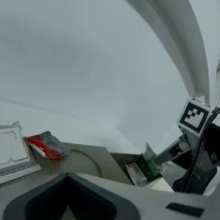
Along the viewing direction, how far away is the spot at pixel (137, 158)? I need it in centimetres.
39.5 cm
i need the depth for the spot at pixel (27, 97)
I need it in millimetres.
333 mm
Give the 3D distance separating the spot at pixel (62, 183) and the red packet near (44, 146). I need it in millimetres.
69 mm
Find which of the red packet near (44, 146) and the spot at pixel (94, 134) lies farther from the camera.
the spot at pixel (94, 134)
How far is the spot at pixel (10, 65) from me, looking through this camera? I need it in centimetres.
25.4 cm
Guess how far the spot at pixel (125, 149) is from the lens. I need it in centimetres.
49.8 cm
